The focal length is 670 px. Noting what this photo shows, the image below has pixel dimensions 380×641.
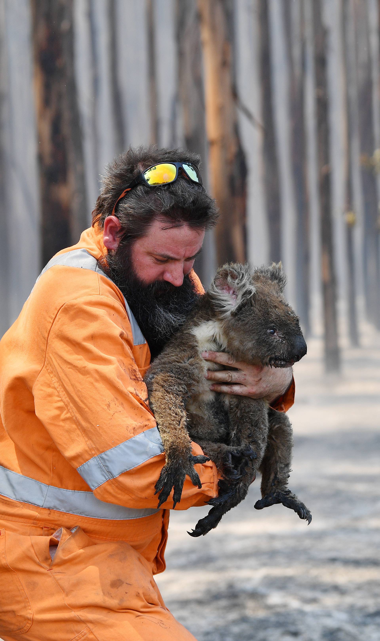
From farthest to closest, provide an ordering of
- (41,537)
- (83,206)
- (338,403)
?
(338,403)
(83,206)
(41,537)

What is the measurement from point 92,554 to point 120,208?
1.23 metres

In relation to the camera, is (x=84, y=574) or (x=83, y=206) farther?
(x=83, y=206)

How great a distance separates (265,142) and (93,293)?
20248mm

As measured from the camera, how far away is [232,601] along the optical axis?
537 centimetres

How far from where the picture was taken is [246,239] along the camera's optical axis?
8.12 metres

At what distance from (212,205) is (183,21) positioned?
1175cm

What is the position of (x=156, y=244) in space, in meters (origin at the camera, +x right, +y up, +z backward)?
(-0.12, 0.28, -2.44)

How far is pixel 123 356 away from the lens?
219 centimetres

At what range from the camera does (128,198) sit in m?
2.50

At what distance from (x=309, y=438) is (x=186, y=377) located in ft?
30.5

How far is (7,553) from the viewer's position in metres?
2.20

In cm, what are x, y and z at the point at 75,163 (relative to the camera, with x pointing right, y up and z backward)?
(-136, 187, -793)

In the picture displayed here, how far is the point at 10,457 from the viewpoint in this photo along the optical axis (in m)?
2.31

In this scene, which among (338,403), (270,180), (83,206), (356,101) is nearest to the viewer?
(83,206)

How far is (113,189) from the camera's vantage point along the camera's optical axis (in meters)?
2.59

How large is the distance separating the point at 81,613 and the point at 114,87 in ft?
75.8

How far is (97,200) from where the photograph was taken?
2680mm

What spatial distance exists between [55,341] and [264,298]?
39.7 inches

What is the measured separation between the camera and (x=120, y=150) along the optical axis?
22078 millimetres

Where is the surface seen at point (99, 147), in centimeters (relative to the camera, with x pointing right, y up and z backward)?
(-414, 786, -3038)

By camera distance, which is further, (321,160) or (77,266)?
(321,160)

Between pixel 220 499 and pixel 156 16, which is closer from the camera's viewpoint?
pixel 220 499
